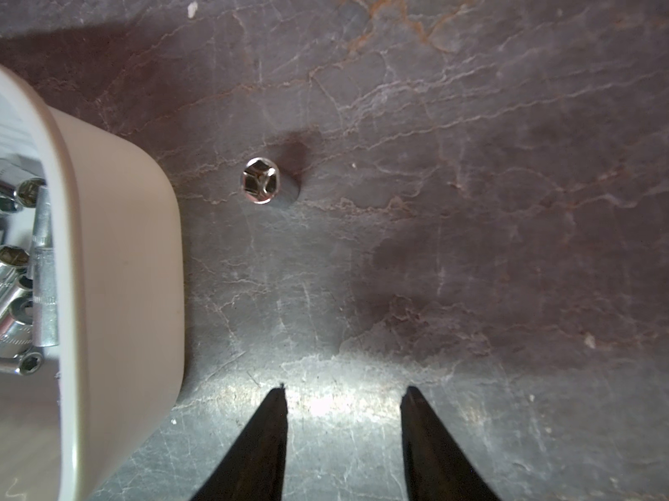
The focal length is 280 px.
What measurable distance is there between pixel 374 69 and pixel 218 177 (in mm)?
89

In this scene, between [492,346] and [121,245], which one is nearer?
[121,245]

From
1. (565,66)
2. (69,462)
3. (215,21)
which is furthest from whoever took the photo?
(215,21)

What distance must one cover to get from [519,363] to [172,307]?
15.9 cm

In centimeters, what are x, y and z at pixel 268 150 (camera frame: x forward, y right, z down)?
(13.8, -3.2, -4.6)

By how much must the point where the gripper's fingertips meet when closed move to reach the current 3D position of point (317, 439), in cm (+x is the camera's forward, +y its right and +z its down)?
(4.6, -1.1, 3.8)

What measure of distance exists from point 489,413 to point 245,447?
0.109 metres

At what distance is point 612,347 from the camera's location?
0.115 meters

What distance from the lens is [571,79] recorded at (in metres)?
0.112

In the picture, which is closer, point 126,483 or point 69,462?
point 69,462

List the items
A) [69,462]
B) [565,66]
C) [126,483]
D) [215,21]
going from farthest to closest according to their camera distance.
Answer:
[126,483]
[215,21]
[565,66]
[69,462]

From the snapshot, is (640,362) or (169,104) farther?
(169,104)

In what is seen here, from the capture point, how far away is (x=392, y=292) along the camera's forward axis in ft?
0.428

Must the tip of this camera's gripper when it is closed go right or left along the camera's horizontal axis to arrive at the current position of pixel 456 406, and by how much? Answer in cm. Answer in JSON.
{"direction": "right", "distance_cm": 5.3}

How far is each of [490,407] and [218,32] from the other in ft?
0.692

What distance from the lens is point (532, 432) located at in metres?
0.122

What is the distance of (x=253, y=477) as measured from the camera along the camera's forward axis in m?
0.064

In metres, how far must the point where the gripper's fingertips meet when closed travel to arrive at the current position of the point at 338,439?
0.057

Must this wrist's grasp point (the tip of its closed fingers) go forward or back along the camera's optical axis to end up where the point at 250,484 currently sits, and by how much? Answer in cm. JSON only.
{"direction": "back", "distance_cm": 3.3}

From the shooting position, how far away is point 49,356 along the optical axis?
16.9cm

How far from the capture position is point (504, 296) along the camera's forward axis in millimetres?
122

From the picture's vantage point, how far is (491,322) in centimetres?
12.3

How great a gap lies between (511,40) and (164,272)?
177 mm

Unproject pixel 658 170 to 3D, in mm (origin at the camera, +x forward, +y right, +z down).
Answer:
(108, 128, -30)

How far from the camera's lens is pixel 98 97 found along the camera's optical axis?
156mm

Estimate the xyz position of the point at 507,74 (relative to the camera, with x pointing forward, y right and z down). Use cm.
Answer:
(11.7, 7.3, -7.0)

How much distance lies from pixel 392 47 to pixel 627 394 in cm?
17.0
